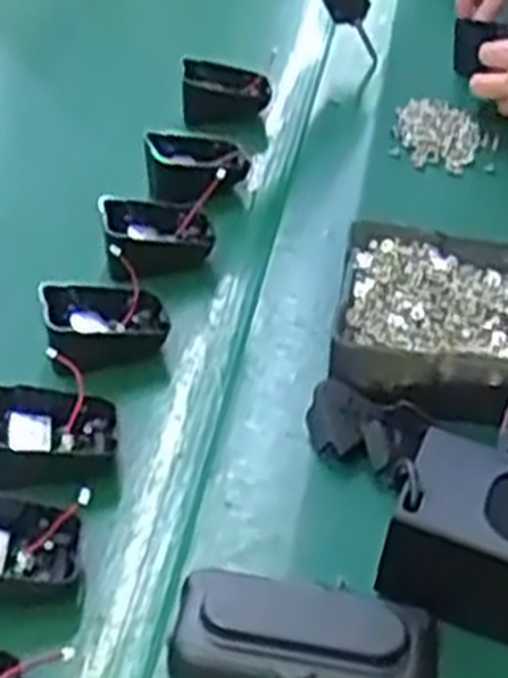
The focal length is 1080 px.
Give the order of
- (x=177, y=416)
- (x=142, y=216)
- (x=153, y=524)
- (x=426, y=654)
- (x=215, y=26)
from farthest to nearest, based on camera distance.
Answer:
(x=215, y=26) → (x=142, y=216) → (x=177, y=416) → (x=153, y=524) → (x=426, y=654)

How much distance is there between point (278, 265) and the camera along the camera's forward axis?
675 millimetres

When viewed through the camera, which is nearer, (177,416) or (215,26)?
(177,416)

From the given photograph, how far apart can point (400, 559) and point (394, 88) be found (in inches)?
18.91

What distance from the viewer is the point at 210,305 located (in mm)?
656

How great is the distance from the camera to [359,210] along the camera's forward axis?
73.9cm

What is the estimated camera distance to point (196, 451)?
0.563 m

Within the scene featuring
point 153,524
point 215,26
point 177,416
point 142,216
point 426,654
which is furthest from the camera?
point 215,26

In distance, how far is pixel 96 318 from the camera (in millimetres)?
614

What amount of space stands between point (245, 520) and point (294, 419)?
67mm

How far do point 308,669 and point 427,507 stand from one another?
8.1cm

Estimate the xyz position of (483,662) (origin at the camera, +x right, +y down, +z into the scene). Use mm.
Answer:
(97, 136, 456)

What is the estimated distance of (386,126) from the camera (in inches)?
32.01

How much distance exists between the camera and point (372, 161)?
77.8cm

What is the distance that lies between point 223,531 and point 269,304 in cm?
17.2

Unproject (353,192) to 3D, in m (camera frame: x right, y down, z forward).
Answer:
(0.070, -0.102, 0.754)

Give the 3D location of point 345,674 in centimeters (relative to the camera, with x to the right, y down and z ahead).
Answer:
(3.7, 13.3, 43.3)

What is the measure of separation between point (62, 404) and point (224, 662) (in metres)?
0.174

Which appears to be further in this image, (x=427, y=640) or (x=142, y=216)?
(x=142, y=216)

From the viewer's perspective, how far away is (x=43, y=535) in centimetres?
49.7

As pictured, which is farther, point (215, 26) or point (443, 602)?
point (215, 26)

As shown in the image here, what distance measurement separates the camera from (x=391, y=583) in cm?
47.5

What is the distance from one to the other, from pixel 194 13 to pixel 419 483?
0.972 m
